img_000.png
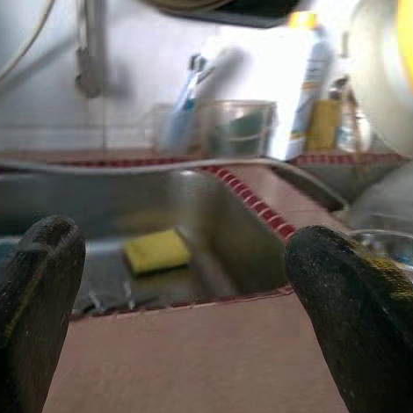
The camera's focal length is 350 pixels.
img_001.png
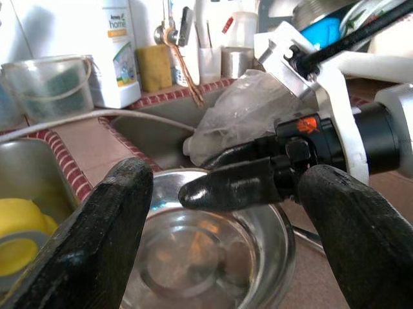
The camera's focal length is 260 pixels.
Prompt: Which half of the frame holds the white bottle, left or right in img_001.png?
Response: Left

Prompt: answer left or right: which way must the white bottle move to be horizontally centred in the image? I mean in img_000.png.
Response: Left

